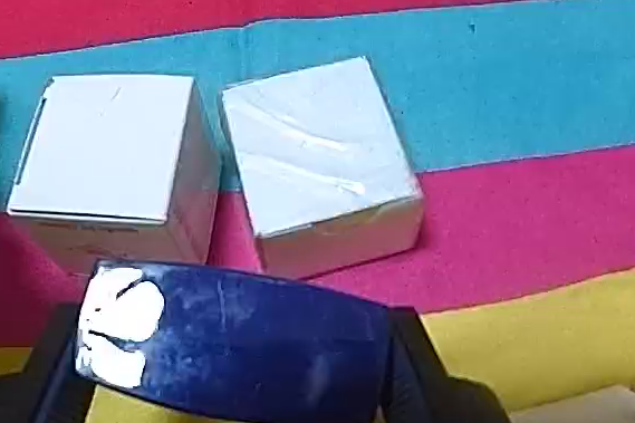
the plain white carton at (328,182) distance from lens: 15.4 cm
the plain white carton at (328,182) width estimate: 3.8 cm
